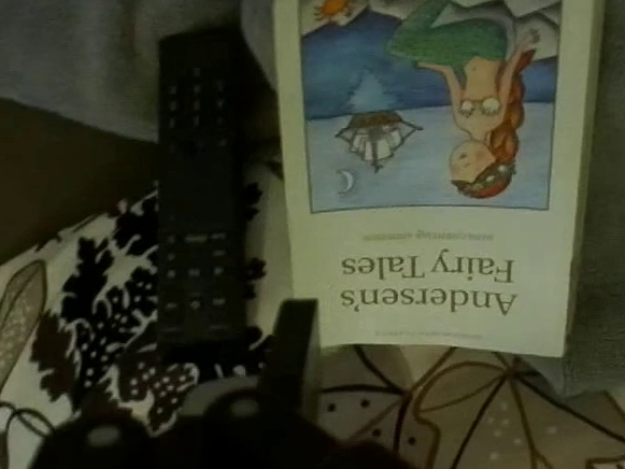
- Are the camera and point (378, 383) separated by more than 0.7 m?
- No.
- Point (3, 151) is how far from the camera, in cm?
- 48.0 cm from the camera.
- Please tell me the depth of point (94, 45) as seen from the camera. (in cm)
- 44.2 cm from the camera.
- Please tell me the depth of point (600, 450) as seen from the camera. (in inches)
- Approximately 14.4 in.
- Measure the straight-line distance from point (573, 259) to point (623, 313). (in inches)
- It's about 2.6 in.
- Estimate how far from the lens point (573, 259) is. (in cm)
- I'd estimate 32.2 cm.
